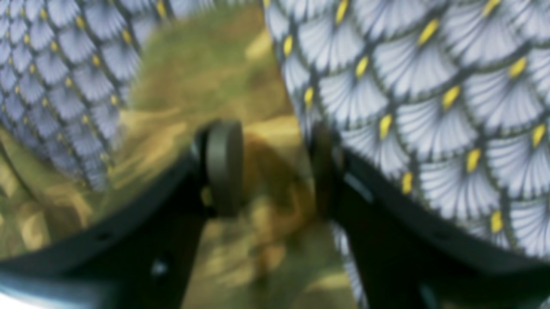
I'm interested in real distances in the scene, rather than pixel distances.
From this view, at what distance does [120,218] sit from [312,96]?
0.287 feet

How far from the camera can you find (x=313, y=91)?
0.360 ft

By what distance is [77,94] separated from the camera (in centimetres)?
14.6

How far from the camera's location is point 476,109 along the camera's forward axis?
94 millimetres

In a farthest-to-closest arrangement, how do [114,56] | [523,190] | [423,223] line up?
[114,56] > [523,190] > [423,223]

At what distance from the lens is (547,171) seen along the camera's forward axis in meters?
0.09

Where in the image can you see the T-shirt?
[202,73]

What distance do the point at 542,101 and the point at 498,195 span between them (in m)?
0.04

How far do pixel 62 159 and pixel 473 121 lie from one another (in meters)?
0.23

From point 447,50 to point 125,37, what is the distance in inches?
6.33

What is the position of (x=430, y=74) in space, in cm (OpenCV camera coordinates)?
(6.4, -3.3, 9.7)

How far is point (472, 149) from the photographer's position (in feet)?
0.31

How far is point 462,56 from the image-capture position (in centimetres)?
9.3

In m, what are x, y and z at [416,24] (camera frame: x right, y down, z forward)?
(0.058, -0.054, 0.096)

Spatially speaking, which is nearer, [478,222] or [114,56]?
[478,222]

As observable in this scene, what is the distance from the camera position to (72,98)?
148mm

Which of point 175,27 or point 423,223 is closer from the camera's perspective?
point 423,223

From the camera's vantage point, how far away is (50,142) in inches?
6.23
